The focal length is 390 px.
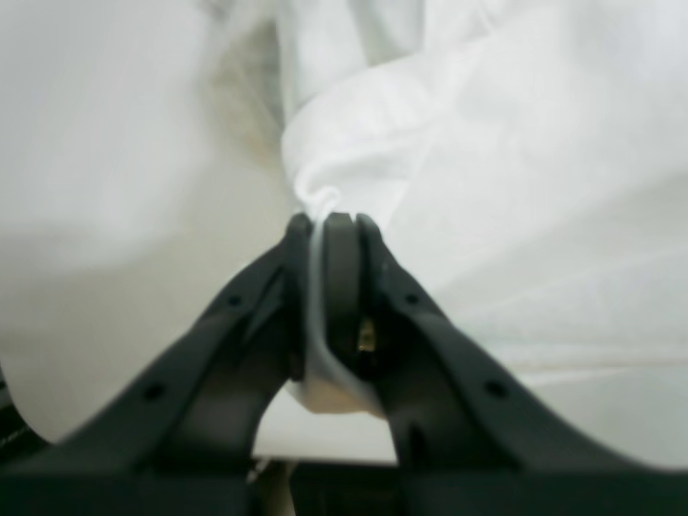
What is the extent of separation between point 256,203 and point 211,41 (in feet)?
0.289

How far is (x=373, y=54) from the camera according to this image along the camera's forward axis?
0.578 feet

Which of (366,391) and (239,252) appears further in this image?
(239,252)

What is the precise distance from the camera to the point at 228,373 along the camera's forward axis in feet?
0.230

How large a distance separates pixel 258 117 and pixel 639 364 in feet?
0.716

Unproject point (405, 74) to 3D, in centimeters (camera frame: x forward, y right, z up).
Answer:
(15.3, 2.4, 7.2)

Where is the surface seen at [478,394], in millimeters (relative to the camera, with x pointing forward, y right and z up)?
(62, 21, -21)

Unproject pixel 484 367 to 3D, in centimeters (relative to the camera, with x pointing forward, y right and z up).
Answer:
(6.7, 2.4, -1.9)

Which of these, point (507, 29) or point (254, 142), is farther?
point (254, 142)

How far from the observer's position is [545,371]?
0.625 ft

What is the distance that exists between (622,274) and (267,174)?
17.8 centimetres

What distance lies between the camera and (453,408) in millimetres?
64

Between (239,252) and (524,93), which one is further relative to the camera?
(239,252)

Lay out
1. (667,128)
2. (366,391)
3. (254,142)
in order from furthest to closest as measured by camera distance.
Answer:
(254,142) → (667,128) → (366,391)

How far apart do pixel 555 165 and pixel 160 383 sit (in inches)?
6.27

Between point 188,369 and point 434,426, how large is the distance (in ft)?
0.147

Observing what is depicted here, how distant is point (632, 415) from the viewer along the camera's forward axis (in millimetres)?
181

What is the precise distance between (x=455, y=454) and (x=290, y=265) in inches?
2.06

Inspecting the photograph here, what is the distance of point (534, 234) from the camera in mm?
177

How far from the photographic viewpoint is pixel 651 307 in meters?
0.164

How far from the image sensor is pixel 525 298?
184mm

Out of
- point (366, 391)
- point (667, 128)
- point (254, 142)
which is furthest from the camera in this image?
point (254, 142)

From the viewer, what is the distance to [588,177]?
16.1 centimetres
